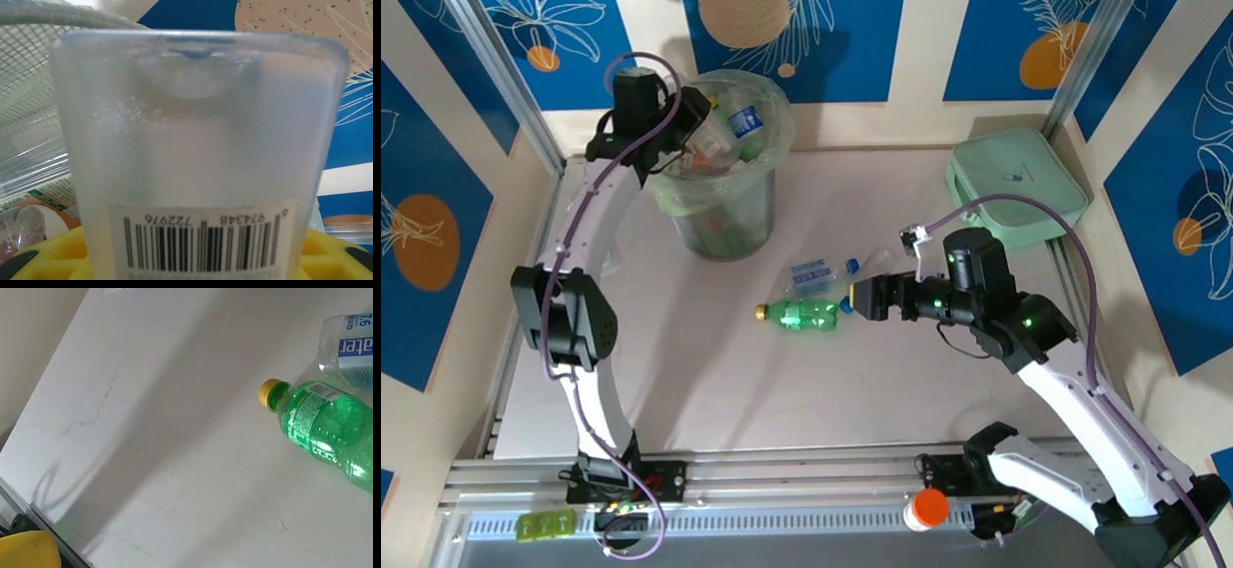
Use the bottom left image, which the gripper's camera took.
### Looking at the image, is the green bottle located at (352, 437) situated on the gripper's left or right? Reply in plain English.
Right.

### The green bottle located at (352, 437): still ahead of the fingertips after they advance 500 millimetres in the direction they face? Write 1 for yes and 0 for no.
0

